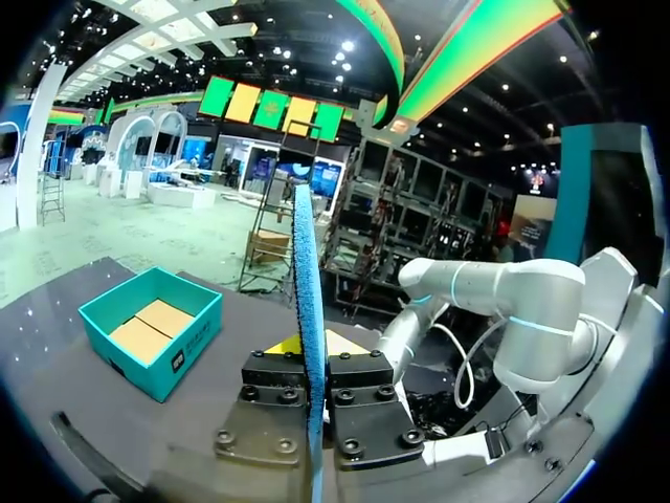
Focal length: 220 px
Input: Please tell me whether the point at (369, 91) or the point at (369, 190) is farther from the camera. Reply in plain English.
Output: Of the two, the point at (369, 91) and the point at (369, 190), the farther is the point at (369, 91).
Input: What's the z-distance of the point at (422, 96) from the camera, in metres? Reply in plain English.
Output: The camera's distance to the point at (422, 96) comes out to 4.0 m.
Input: What's the z-distance of the point at (173, 399) from the camera, in metres? Reply in plain English.
Output: Along the camera's viewing axis, the point at (173, 399) is 0.3 m out.
Input: Report the depth value at the point at (196, 255). In metres, please. Reply in plain English.
Output: The depth of the point at (196, 255) is 2.8 m.
Input: Could you estimate how far the point at (281, 285) is from the camera, in metres? Reply in plain English.
Output: The range from the camera to the point at (281, 285) is 2.8 m.
